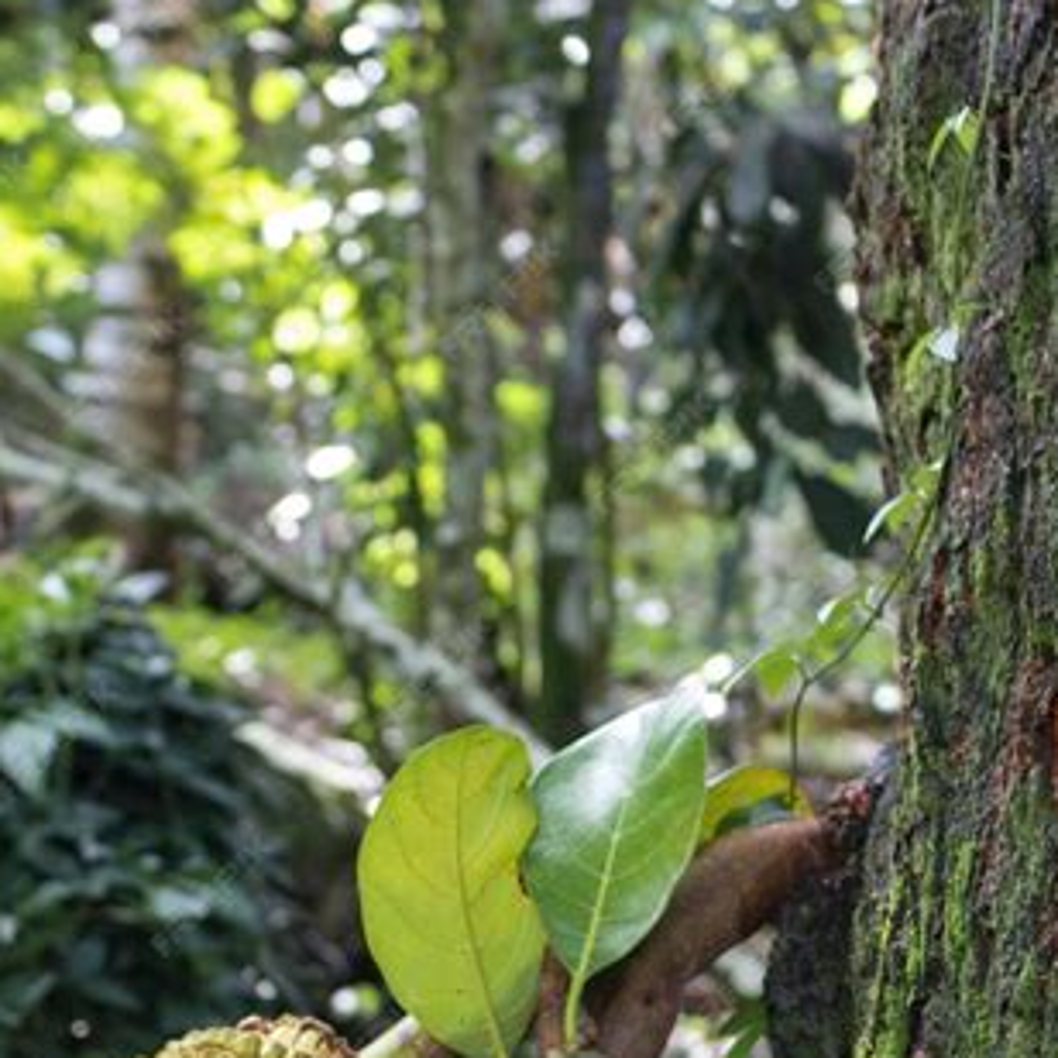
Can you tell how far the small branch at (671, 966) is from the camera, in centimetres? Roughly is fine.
163 cm.
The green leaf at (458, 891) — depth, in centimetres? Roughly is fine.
I'd estimate 160 cm.
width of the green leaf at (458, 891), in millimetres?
Around 66 mm, I'd say.
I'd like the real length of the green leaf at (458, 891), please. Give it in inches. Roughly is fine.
About 5 in.
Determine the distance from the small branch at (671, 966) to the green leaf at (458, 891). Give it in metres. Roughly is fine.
I get 0.10 m.
